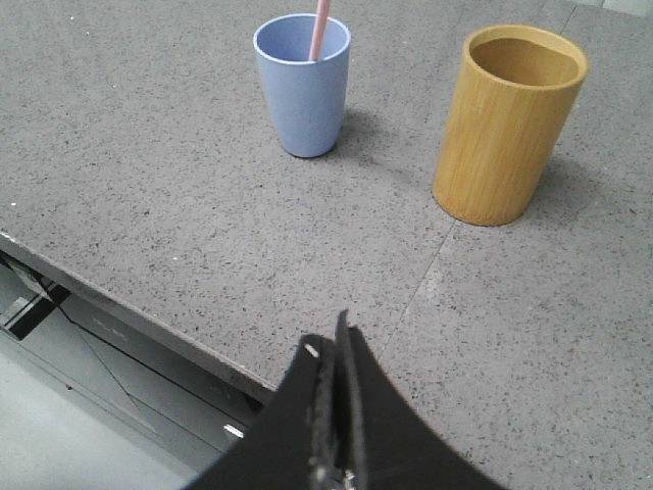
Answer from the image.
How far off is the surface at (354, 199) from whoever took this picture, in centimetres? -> It's about 43.6 centimetres away.
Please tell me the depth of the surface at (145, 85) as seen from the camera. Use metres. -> It's 0.556 metres away.
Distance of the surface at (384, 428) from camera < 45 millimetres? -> no
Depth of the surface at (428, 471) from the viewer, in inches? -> It's 2.5 inches away.
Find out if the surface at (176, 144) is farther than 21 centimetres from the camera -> yes
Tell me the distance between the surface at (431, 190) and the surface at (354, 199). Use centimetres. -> approx 6.8 centimetres
